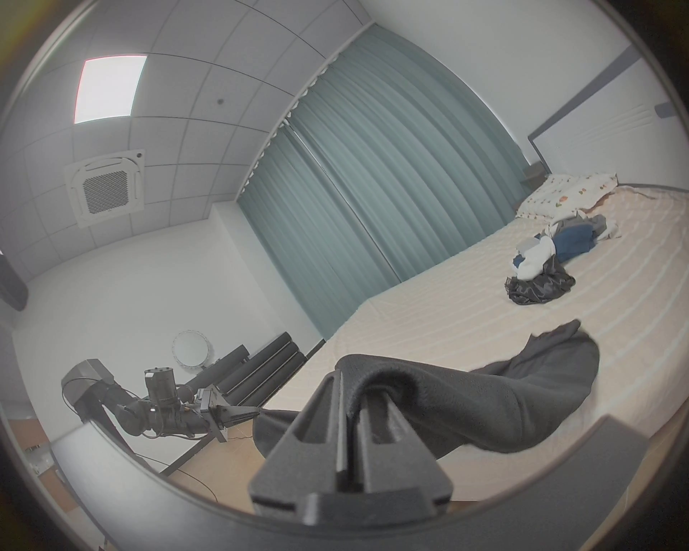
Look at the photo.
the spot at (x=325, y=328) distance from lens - 287 centimeters
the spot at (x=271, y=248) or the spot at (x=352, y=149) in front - the spot at (x=352, y=149)
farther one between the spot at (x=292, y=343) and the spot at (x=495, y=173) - the spot at (x=292, y=343)
